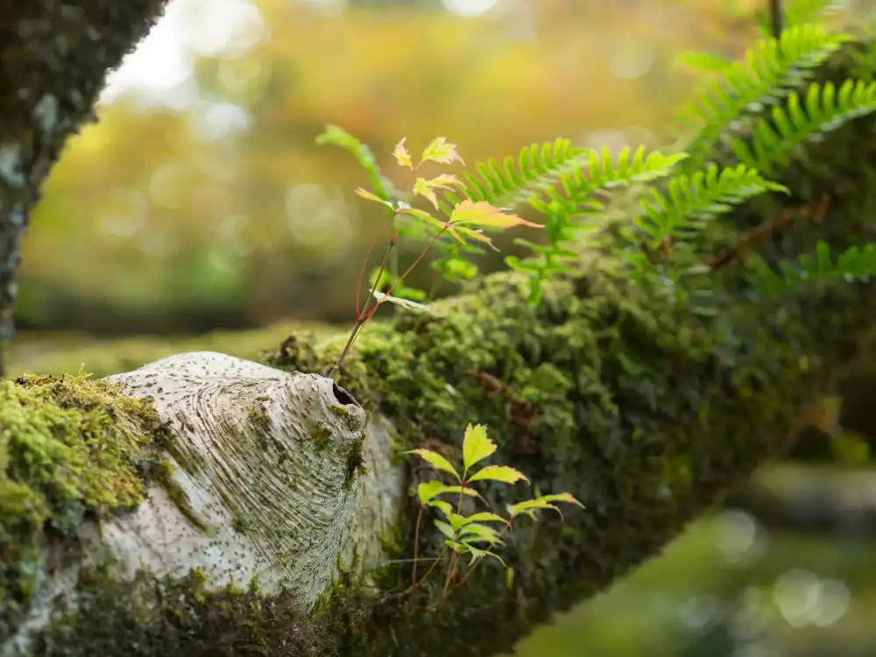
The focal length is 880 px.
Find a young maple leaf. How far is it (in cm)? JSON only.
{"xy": [485, 215], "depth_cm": 45.3}
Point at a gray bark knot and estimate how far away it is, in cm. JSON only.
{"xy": [248, 472], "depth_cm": 42.2}
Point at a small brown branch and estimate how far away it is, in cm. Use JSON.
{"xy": [769, 231], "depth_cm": 69.3}
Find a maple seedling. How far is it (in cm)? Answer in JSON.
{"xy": [399, 212], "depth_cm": 44.6}
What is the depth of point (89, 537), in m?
0.380
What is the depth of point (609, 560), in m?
0.613
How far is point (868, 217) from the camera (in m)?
0.732
